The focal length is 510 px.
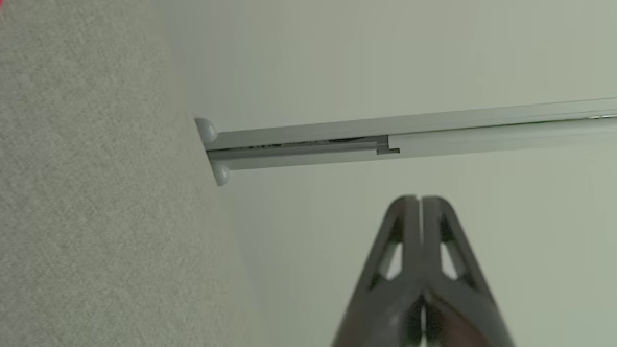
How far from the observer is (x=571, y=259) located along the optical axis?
0.81 metres

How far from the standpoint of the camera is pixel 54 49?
0.26 m

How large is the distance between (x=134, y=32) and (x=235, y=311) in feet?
0.73

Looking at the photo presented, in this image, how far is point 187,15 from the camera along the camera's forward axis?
706 mm

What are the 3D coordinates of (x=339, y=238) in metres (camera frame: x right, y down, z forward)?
(0.052, 0.106, 0.847)

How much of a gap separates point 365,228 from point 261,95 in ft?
0.86

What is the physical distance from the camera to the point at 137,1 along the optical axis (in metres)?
0.36

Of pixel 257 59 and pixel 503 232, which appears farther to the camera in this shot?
pixel 503 232

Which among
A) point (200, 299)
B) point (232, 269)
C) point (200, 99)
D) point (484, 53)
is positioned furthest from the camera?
point (200, 99)

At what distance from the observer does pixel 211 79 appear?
0.74 m

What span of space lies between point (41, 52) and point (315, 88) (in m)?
0.50

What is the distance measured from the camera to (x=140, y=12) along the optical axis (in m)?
0.36

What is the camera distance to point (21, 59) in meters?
0.24

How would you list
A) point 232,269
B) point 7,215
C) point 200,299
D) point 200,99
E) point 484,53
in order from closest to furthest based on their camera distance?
point 7,215 < point 200,299 < point 232,269 < point 484,53 < point 200,99

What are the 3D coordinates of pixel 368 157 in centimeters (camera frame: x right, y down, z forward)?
(8.9, -2.4, 77.0)

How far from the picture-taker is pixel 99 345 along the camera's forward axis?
25.7 centimetres

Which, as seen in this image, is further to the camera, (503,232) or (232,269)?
(503,232)

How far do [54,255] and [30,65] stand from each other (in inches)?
3.13

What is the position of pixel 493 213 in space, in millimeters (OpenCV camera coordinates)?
(292, 65, 783)

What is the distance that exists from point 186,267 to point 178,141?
9.0 cm

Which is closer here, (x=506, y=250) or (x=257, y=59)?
(x=257, y=59)

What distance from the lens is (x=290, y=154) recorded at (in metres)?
0.79

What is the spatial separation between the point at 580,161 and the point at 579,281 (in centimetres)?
24.4
